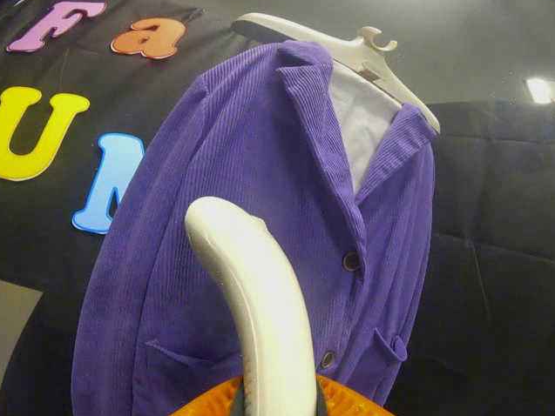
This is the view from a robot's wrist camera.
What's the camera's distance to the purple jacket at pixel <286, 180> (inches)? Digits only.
9.8

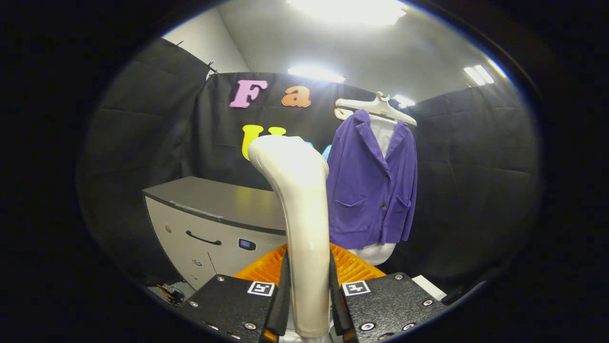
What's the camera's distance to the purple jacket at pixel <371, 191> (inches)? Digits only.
20.9

